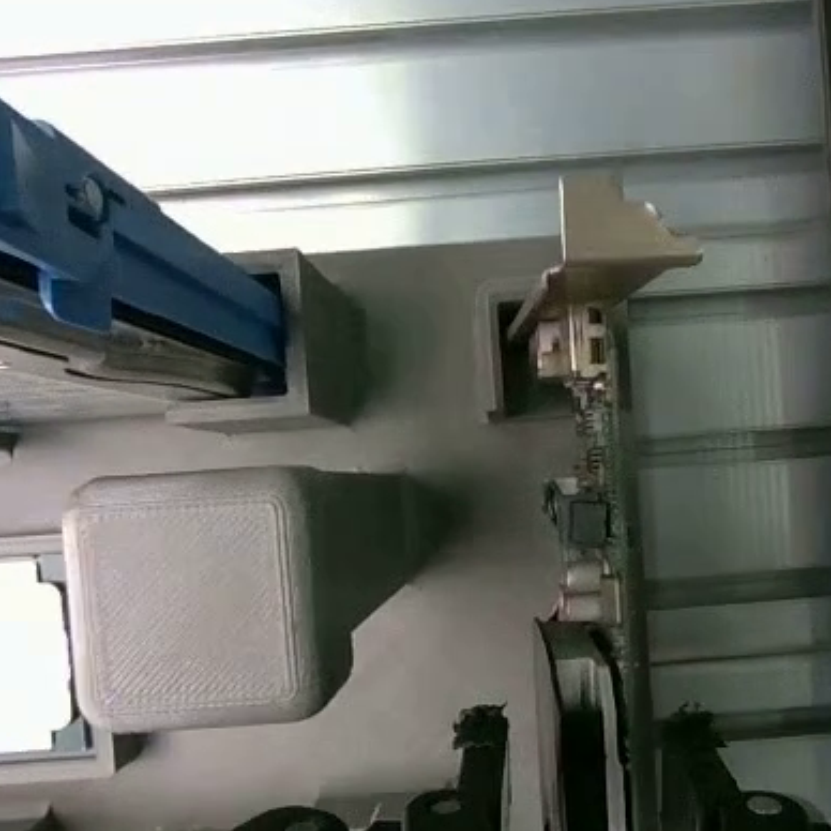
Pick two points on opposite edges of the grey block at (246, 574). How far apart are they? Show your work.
Real span ≈ 2.8 cm
Opposite edges: (239, 469), (257, 723)
Span in pixels = √((257 − 239)² + (723 − 469)²) = 255 px
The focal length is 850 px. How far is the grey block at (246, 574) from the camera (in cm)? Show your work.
Depth = focal length × real span ÷ span in pixels = 850 × 2.8 ÷ 255 = 9.3 cm
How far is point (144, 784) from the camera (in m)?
0.23
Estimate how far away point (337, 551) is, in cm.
10.8
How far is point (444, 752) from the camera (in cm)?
23.3
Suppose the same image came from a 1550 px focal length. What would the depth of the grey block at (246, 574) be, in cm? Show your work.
Depth = focal length × real span ÷ span in pixels = 1550 × 2.8 ÷ 255 = 17.0 cm
